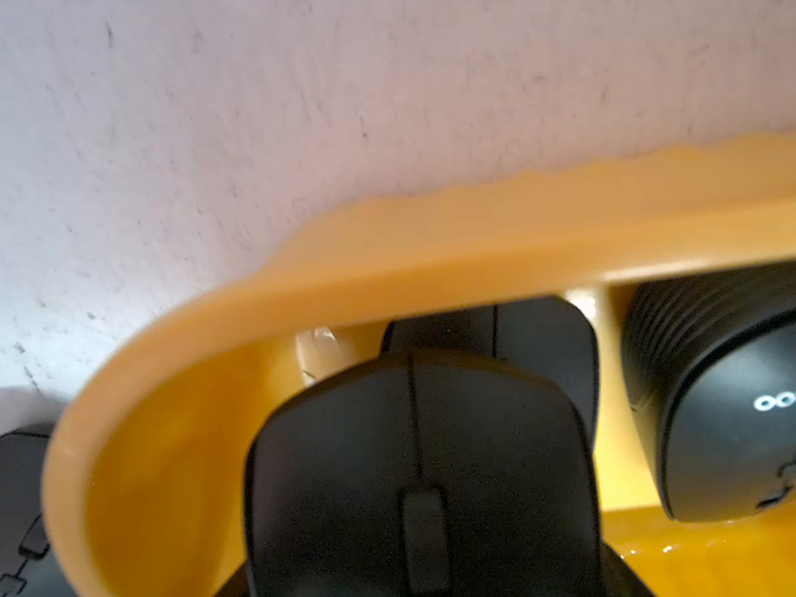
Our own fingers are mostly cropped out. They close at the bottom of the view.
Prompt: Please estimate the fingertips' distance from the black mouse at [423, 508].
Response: 0.036 m

